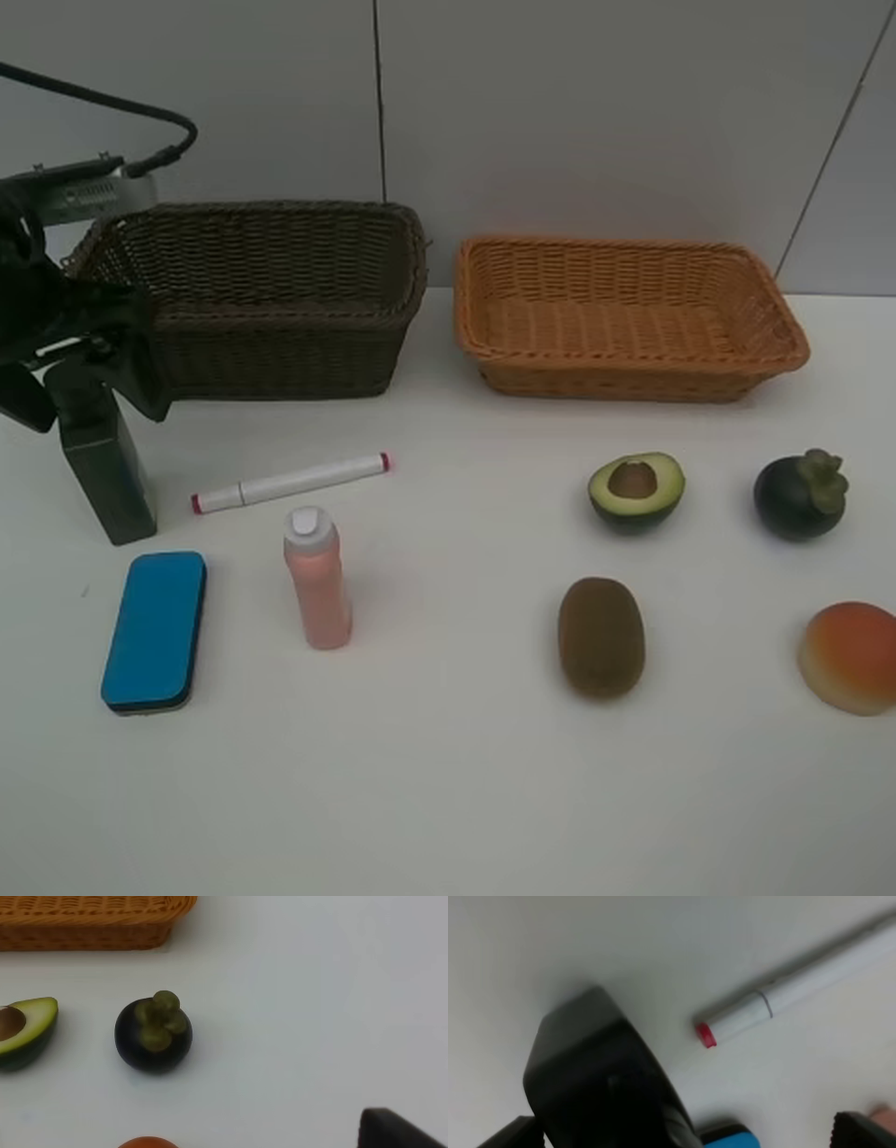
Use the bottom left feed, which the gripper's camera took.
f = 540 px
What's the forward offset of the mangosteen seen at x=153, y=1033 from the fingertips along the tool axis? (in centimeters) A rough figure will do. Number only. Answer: 27
